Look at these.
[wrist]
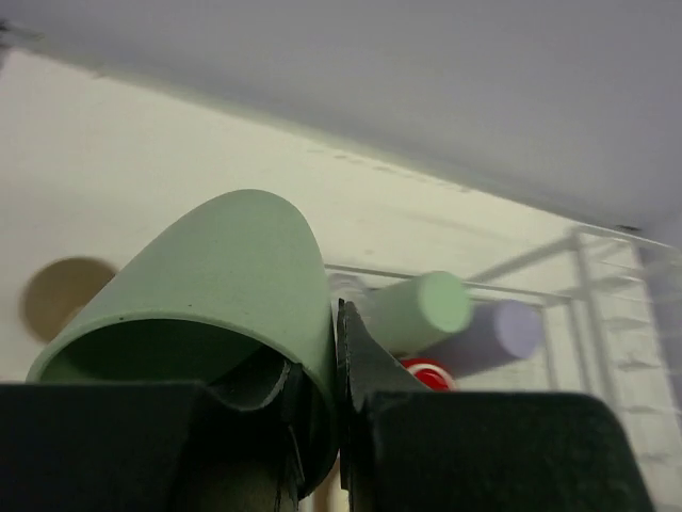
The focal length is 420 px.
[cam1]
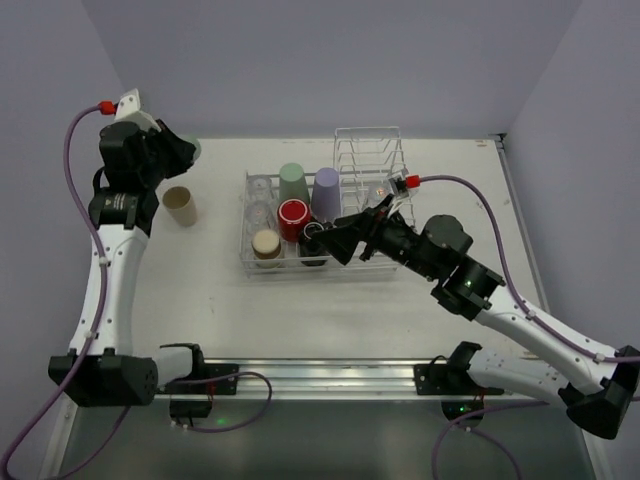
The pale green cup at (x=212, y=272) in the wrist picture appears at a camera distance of 113 mm.
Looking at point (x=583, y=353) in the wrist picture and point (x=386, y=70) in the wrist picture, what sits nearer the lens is point (x=386, y=70) in the wrist picture.
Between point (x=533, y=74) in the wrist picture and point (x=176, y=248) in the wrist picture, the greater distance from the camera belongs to point (x=533, y=74) in the wrist picture.
